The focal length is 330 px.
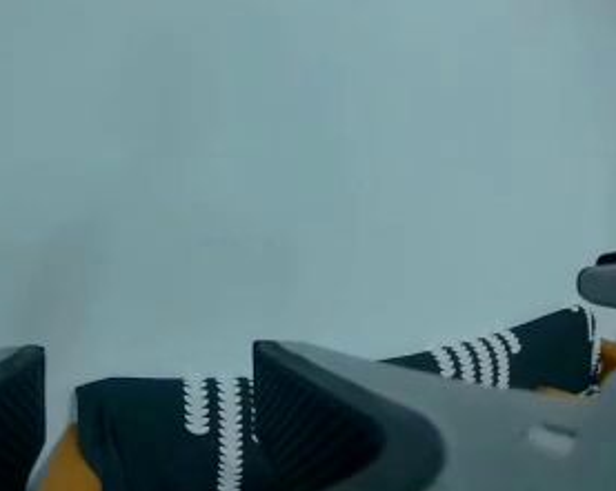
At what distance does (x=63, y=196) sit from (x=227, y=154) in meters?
0.326

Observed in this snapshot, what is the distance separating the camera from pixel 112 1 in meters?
0.463

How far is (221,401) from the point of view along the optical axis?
62.3cm

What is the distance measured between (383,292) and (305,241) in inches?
8.76

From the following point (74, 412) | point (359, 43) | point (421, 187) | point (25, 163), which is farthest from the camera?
point (421, 187)

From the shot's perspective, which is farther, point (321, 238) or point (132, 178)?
point (321, 238)

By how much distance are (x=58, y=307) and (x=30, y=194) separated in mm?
232

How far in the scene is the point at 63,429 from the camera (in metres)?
0.548

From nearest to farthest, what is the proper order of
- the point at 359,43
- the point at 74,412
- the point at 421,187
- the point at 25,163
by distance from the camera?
the point at 25,163, the point at 74,412, the point at 359,43, the point at 421,187

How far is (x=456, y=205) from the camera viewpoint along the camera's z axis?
85.1cm

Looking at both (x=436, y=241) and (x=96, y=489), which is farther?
(x=436, y=241)

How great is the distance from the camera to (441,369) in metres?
0.829

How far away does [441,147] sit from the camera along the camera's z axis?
0.811 metres

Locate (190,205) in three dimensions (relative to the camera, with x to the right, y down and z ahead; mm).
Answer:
(-211, -72, 594)

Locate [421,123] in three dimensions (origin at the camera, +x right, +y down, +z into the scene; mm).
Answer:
(268, -262, 780)

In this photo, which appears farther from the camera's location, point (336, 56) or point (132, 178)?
point (336, 56)

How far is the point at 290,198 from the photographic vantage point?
67.2 centimetres

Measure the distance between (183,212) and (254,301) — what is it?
225 millimetres

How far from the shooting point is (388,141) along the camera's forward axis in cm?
74.7

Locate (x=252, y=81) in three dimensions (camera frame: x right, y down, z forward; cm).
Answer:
(-8.9, -31.6, 60.6)

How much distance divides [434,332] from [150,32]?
3.022 feet

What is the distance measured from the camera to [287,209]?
26.53 inches

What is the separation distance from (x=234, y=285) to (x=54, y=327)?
36.6 cm
